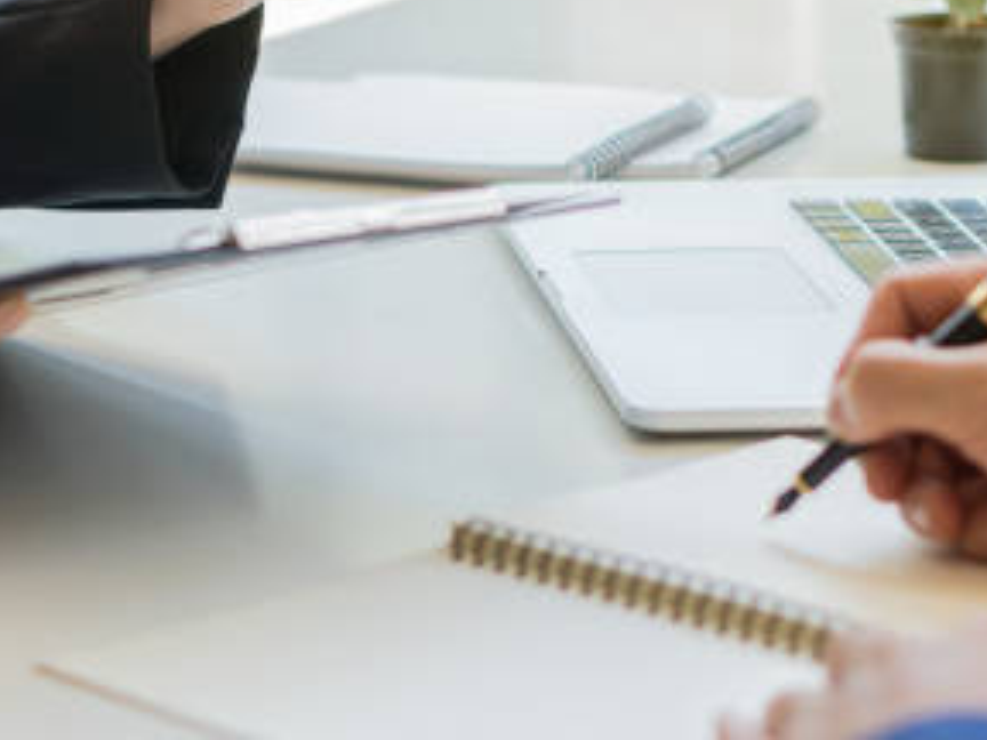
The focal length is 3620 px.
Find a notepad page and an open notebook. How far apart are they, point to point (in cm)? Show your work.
Notepad page: at (885, 563), depth ≈ 98.1 cm
Open notebook: at (505, 128), depth ≈ 151.1 cm
Difference in the image plane ≈ 15.7 cm
Depth difference = 151.1 − 98.1 = 53.0 cm
Distance = √(difference in the image plane² + depth difference²) = √(15.7² + 53.0²) = 55.3 cm
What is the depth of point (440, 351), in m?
1.196
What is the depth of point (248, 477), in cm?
107.1
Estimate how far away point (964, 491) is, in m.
0.998
